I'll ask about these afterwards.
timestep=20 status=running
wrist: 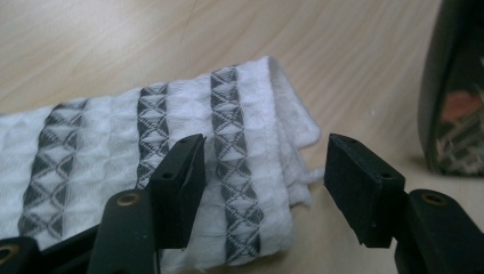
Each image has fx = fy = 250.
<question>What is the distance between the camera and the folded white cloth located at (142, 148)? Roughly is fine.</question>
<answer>12 centimetres</answer>
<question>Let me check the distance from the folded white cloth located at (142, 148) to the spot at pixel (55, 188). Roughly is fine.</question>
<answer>4 centimetres</answer>
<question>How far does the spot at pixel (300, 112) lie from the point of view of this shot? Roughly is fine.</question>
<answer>13 centimetres</answer>
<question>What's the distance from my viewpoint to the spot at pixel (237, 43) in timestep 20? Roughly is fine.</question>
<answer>15 centimetres</answer>
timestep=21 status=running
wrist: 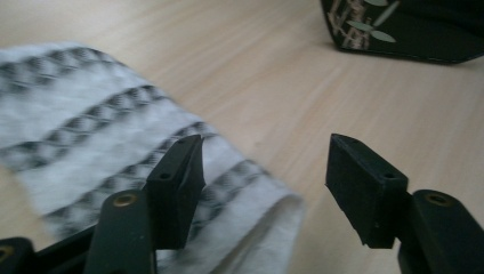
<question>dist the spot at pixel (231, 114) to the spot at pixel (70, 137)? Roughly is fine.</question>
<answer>9 centimetres</answer>
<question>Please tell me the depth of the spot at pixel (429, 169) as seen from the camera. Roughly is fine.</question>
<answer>15 centimetres</answer>
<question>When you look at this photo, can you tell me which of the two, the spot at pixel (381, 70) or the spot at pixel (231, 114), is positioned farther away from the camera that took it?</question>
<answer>The spot at pixel (381, 70)</answer>
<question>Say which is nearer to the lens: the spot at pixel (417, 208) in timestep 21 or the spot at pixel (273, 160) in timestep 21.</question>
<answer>The spot at pixel (417, 208) in timestep 21</answer>
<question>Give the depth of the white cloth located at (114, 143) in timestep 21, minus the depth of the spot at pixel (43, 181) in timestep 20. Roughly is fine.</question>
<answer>3 centimetres</answer>
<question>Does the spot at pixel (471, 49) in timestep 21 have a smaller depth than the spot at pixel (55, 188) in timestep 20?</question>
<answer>Nope</answer>
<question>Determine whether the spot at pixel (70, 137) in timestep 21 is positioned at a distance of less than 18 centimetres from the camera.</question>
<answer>Yep</answer>
